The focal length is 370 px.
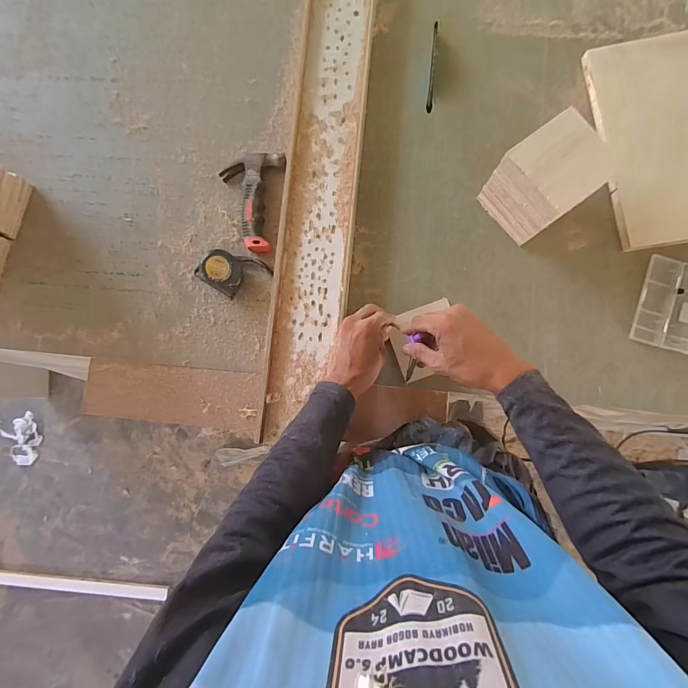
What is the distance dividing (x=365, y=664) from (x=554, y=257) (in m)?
0.556

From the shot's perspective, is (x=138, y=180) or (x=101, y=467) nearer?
(x=138, y=180)

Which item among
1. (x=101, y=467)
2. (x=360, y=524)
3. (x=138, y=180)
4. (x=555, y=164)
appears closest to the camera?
(x=360, y=524)

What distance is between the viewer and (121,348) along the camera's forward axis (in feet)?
1.926

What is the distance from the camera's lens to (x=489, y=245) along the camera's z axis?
571mm

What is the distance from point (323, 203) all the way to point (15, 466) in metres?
1.585

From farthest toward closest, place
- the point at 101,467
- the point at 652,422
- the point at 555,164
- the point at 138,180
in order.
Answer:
the point at 101,467 > the point at 652,422 > the point at 138,180 > the point at 555,164

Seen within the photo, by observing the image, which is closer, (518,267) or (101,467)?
(518,267)

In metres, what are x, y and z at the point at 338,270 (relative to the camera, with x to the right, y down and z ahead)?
(-0.009, -0.111, 0.567)

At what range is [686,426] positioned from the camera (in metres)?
1.123

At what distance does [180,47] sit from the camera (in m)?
0.630

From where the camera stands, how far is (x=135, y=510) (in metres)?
1.334

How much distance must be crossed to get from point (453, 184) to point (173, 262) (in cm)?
45.9

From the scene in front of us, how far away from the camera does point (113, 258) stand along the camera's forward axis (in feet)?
1.979

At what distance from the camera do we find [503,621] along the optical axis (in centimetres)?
24.7

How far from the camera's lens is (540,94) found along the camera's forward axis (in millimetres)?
588

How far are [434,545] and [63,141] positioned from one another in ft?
2.665

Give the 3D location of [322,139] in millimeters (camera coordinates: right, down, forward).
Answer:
(-35, -319, 587)

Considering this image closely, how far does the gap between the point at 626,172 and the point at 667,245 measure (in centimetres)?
12.1

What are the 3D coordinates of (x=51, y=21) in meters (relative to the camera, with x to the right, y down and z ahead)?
(-0.508, -0.559, 0.652)

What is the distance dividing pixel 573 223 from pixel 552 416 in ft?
1.152

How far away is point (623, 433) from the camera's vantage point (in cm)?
120.2

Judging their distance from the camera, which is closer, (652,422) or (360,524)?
(360,524)
